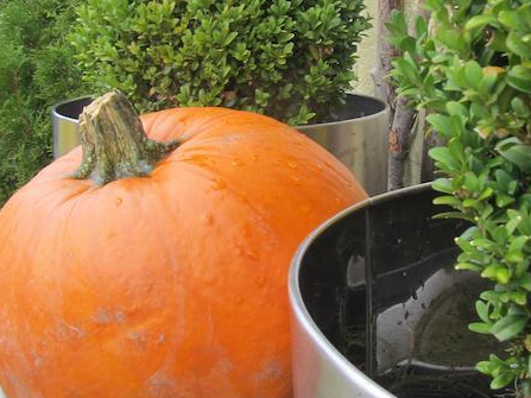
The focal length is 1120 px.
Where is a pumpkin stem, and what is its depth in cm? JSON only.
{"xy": [117, 141], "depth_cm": 100.6}
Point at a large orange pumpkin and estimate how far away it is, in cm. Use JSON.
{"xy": [160, 292], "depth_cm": 92.0}
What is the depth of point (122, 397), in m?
0.927
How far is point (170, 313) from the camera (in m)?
0.919
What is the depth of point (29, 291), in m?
0.956
